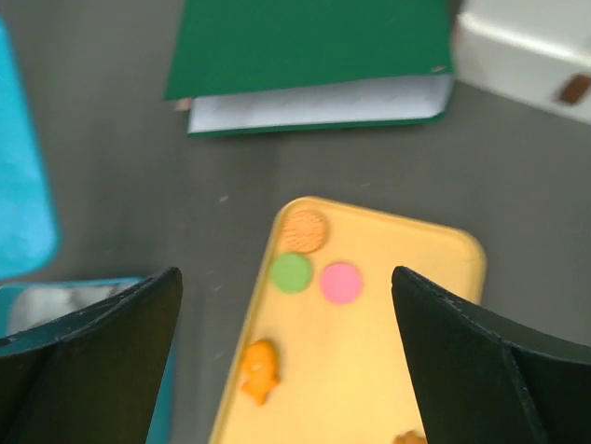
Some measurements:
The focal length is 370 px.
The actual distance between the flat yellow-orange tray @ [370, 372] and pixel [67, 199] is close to 43cm.
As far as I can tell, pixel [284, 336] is 39cm from the camera.
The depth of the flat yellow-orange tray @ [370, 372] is 37cm.
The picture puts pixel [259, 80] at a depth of 36cm.
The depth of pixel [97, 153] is 49cm.
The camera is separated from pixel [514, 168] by 40cm.
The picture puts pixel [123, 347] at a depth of 10cm.
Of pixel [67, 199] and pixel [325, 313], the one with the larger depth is pixel [67, 199].
